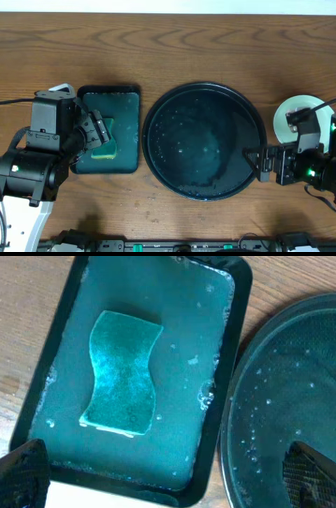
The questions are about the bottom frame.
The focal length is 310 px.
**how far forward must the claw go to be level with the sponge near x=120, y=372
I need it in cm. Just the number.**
19.1

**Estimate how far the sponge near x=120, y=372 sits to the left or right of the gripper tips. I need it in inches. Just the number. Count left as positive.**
1.8

